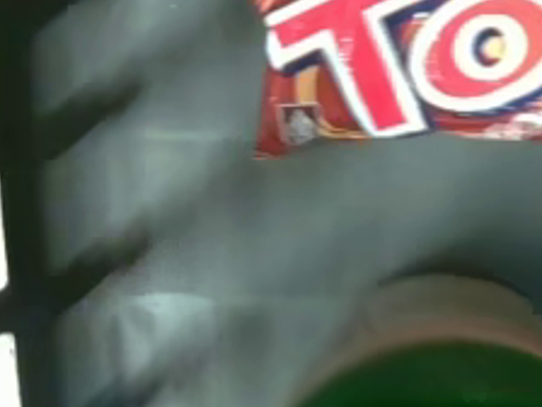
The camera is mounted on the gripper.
1. Camera distance of the surface at (x=359, y=141) in cm? Tell me briefly.
Somewhere near 18.1 centimeters.
2. In this picture, how far from the camera is the surface at (x=400, y=359) in cm? Tell me briefly.
11.5 centimeters from the camera.
3. What depth would a depth sensor at the camera report for the surface at (x=509, y=47) in cm? Tell me briefly.
Close to 15.4 centimeters.
4. Estimate the distance that separates the surface at (x=441, y=139) and the surface at (x=335, y=197). Give it in cm. Tell me briefly.
Roughly 2.8 centimeters.
5. Is the surface at (x=531, y=371) more remote from the camera than the surface at (x=335, y=197)? Answer yes or no.
No.
6. what depth is the surface at (x=441, y=139) at
Give it in cm. Answer in a sentence.
The depth is 17.7 centimeters.
